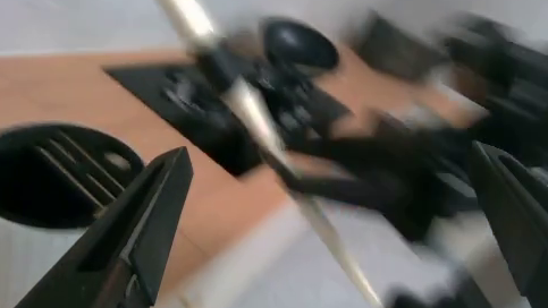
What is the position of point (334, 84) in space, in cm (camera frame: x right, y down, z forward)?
(21.5, -24.8, 132.2)

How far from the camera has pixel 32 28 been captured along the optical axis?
776 mm

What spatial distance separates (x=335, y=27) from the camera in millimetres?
1730

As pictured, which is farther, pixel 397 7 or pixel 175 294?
pixel 397 7

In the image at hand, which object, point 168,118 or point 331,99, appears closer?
point 168,118

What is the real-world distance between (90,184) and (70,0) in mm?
641

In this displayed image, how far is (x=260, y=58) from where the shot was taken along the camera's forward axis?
1118 millimetres

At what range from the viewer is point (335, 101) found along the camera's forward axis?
1.211 meters

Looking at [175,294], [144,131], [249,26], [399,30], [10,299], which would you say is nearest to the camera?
[10,299]

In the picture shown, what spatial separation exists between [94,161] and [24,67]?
516 millimetres

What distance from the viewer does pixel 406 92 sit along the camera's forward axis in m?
1.698

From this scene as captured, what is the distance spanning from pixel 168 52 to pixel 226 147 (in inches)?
16.38

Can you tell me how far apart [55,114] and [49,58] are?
20.0cm

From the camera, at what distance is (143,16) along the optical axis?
98.3 centimetres

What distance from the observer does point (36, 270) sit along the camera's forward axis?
0.929 ft

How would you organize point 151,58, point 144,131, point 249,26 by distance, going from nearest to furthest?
point 144,131 < point 151,58 < point 249,26

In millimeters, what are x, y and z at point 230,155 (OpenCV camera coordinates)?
(-94, 6, 811)

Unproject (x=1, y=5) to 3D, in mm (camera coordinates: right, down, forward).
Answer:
(-488, -267, 704)

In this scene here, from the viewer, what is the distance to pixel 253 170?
31.75 inches

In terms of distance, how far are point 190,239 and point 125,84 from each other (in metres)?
0.439

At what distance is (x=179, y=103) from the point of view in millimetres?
879

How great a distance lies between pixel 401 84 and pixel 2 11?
4.975 ft

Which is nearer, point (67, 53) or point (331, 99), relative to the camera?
point (67, 53)
